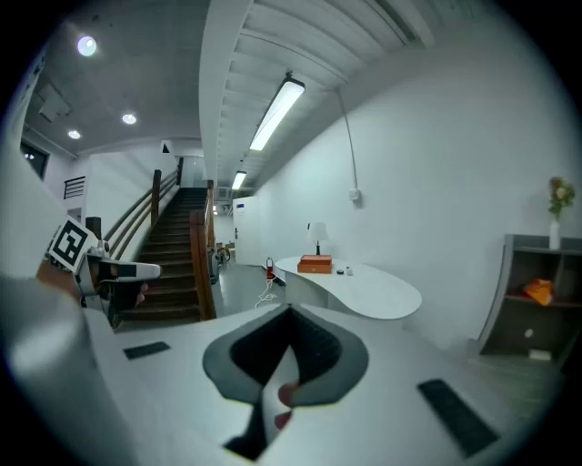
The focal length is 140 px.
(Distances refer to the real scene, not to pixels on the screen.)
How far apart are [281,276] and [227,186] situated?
3.171 metres

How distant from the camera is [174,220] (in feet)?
8.933

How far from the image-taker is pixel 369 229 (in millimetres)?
1013

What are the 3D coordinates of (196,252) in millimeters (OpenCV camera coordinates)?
(-1025, 194, 1295)

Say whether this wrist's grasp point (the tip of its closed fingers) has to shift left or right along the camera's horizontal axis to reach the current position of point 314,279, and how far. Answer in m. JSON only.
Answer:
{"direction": "right", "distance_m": 0.141}

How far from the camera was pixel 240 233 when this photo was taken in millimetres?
3834

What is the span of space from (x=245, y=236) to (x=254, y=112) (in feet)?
9.783

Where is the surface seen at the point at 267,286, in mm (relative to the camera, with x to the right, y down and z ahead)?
(-457, 967, 2451)

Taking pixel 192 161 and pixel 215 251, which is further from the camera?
pixel 192 161

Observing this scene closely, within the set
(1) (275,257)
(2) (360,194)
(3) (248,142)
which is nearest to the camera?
(2) (360,194)

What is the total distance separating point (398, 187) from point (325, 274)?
795 mm

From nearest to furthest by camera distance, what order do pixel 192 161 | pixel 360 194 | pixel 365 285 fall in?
pixel 365 285 → pixel 360 194 → pixel 192 161

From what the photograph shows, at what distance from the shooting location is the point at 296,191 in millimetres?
1969

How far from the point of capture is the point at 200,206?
11.472 ft

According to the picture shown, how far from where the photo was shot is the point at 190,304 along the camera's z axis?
144.3 centimetres

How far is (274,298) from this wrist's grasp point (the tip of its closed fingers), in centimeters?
216.0

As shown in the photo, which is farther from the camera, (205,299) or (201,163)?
(201,163)

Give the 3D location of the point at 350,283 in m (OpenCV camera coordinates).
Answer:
(0.328, 0.276, 0.714)

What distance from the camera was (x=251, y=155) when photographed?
2.561 m

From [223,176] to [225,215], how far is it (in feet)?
6.078

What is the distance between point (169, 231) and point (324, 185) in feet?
10.559

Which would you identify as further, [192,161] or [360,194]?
[192,161]

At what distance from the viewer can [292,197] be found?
206.3cm

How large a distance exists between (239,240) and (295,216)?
96.42 inches

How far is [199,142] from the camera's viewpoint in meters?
3.701

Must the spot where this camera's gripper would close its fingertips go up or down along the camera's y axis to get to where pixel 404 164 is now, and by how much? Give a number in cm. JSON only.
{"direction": "up", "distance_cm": 53.4}

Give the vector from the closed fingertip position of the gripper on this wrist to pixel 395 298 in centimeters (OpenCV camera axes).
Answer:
(46.6, 23.1, 38.9)
